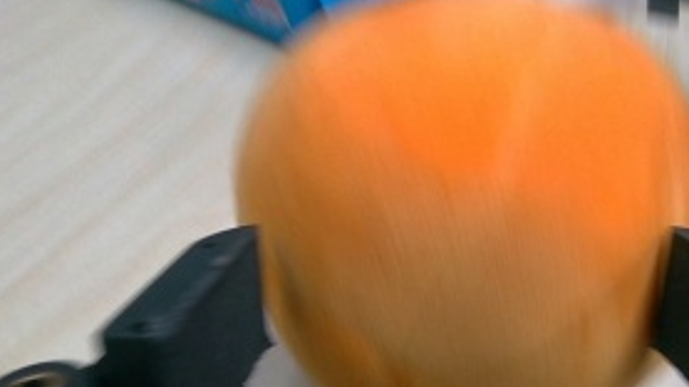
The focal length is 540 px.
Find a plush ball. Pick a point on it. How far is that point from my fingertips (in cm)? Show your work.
Where the fingertips would meet: pixel (462, 252), depth ≈ 11.2 cm
Plush ball: pixel (469, 167), depth ≈ 9.6 cm
Ahead = object depth - fingertip depth = 9.6 - 11.2 = -1.6 cm
Right of the fingertips ≈ 0.0 cm
Down from the fingertips ≈ -1.6 cm
Total distance = √(ahead² + right² + down²) = √((-1.6)² + 0.0² + (-1.6)²) = 2.3 cm
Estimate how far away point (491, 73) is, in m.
0.10
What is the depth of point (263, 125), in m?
0.09
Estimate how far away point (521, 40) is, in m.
0.11
